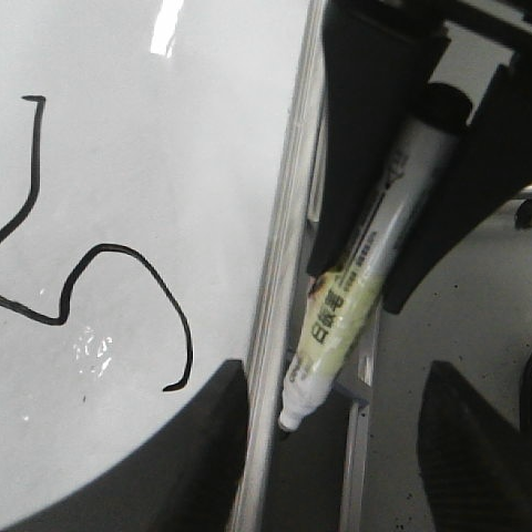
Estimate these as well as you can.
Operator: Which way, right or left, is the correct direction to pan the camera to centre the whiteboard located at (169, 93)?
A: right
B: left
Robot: B: left
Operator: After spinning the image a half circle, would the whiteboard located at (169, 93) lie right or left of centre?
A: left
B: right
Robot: B: right
